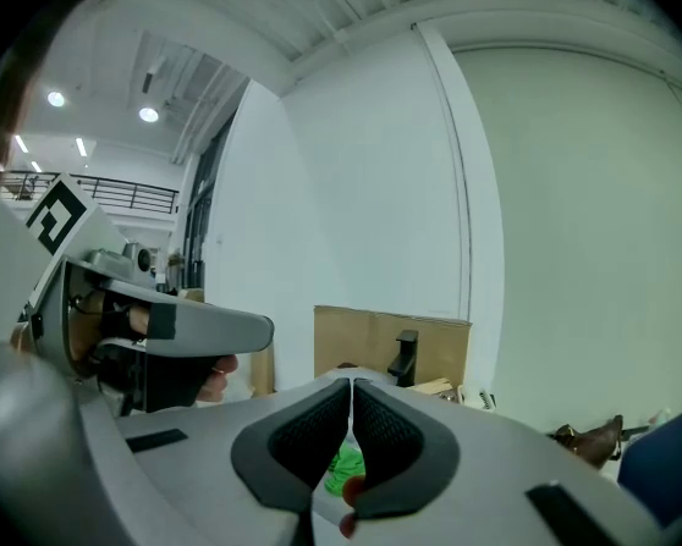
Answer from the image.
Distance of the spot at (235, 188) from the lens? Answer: Estimated at 1.511 meters.
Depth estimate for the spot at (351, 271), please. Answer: The spot at (351, 271) sits about 0.730 meters away.
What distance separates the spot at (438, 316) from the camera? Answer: 0.525 meters or so.
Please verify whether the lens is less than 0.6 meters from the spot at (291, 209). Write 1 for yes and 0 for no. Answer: 0
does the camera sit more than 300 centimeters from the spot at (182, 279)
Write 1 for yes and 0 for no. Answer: 1
